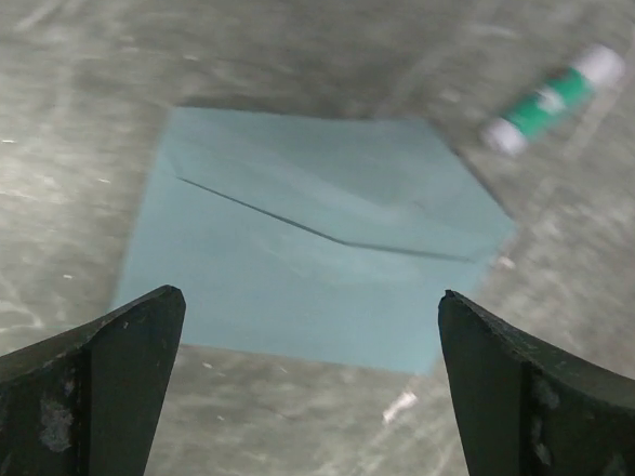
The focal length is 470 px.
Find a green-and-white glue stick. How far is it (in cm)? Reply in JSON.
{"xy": [595, 70], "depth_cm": 25.9}
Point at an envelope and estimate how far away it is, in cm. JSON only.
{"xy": [315, 222], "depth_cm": 26.2}
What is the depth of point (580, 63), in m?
0.263
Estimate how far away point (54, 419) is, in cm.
8.0
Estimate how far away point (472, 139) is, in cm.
27.3
